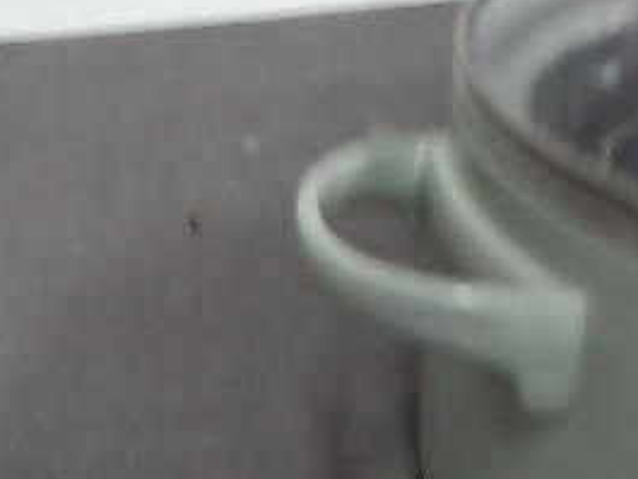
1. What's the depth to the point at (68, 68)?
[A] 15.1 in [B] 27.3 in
B
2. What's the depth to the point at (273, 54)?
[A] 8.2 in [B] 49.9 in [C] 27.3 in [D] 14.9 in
C
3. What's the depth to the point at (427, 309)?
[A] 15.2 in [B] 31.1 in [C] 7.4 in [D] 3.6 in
C
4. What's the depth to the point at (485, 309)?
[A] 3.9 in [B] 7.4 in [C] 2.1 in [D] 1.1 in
B
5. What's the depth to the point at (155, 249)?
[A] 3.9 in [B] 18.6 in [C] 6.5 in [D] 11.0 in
B
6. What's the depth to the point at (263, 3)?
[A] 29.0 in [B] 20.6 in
A
